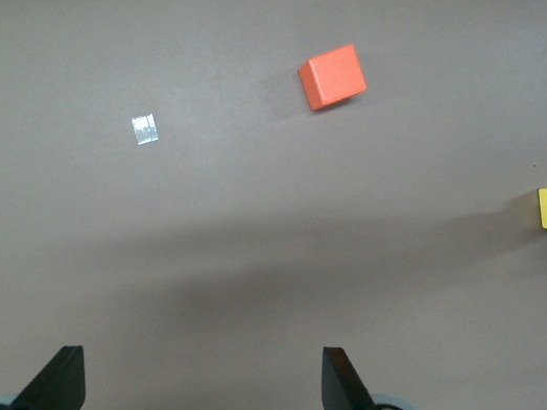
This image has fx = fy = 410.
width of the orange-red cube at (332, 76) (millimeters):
61
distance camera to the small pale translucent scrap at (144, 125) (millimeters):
453
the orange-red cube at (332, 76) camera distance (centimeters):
41.1
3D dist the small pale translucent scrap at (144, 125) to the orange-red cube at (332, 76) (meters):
0.209
